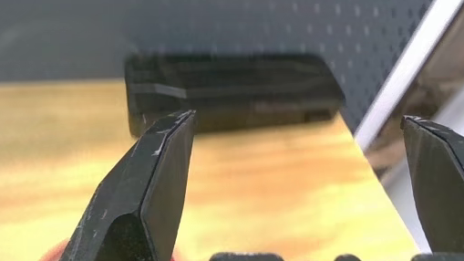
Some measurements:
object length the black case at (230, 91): 7.8 inches.
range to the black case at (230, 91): 12.5 inches.
